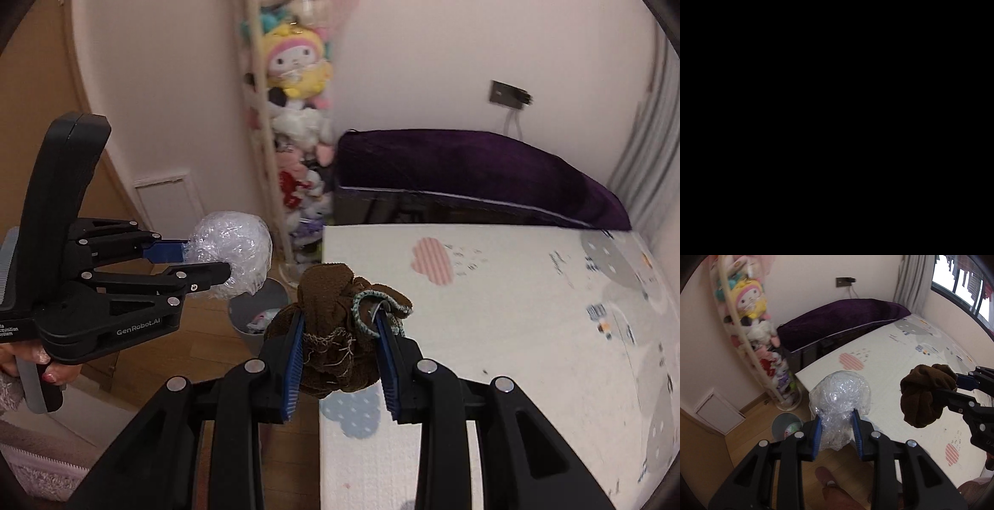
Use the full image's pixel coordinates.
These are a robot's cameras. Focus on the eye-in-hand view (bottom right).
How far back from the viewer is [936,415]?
3.80 inches

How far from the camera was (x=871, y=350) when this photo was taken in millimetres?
720

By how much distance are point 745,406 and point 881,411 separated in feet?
4.021

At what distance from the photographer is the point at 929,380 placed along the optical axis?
10.0cm

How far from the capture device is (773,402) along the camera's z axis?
1.066 meters

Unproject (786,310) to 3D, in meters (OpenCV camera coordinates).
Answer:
(-0.348, -0.496, 0.669)

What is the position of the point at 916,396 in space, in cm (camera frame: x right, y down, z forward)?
(8.6, 1.6, 11.1)

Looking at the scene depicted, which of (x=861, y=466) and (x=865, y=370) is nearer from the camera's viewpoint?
(x=865, y=370)

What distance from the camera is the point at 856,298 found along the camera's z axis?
0.888m

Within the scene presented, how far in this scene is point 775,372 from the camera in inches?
27.72

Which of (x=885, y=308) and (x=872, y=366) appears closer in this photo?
(x=872, y=366)

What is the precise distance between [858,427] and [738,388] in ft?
3.677

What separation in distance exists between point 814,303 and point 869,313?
0.443m

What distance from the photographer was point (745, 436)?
83.0cm

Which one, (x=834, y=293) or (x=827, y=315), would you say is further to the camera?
(x=834, y=293)

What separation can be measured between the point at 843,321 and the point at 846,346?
180mm

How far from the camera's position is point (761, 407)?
102.3cm
